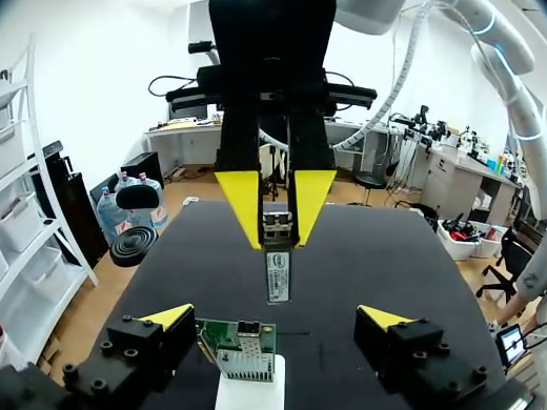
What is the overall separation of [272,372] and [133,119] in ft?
9.196

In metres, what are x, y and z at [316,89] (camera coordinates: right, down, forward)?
(0.027, -0.074, 0.126)

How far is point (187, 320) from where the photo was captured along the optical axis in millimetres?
87

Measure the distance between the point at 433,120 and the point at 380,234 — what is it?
296.3cm

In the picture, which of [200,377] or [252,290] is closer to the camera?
[200,377]

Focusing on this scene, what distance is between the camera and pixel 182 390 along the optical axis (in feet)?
0.603

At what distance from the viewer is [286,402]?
181 millimetres

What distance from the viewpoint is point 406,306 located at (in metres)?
0.294

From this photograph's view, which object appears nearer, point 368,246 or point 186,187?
point 368,246

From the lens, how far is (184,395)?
0.178 meters

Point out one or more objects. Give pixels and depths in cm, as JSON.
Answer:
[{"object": "optical module", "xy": [279, 260], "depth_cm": 11.0}, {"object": "network port", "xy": [249, 331], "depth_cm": 13.1}]

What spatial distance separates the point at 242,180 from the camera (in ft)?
0.335

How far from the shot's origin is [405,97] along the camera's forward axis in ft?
7.524

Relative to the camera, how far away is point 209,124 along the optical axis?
2.293m

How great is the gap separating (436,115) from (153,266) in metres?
3.392

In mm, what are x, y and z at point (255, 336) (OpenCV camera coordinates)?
(-13, 88, 129)

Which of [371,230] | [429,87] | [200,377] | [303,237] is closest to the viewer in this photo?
[303,237]

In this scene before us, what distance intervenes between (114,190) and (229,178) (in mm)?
2361
